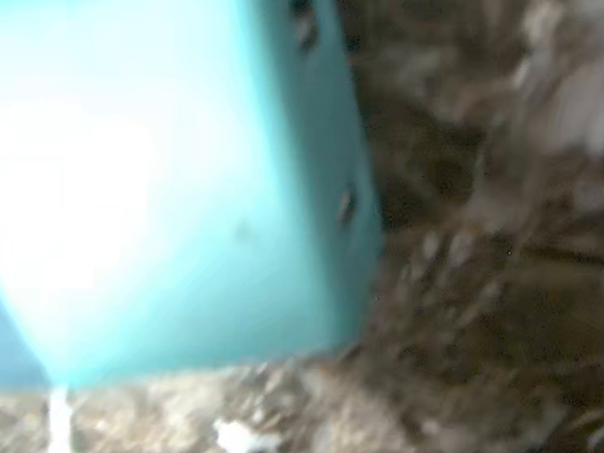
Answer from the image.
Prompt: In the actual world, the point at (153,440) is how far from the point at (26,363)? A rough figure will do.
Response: 5 cm

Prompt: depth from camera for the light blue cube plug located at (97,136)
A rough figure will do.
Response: 5 cm

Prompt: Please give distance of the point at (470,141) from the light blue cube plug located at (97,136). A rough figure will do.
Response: 4 cm

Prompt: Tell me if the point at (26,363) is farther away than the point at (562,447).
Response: Nope

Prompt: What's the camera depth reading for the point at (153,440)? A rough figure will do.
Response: 11 cm

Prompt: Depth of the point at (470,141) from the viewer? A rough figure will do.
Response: 7 cm

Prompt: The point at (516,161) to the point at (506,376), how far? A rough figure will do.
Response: 3 cm

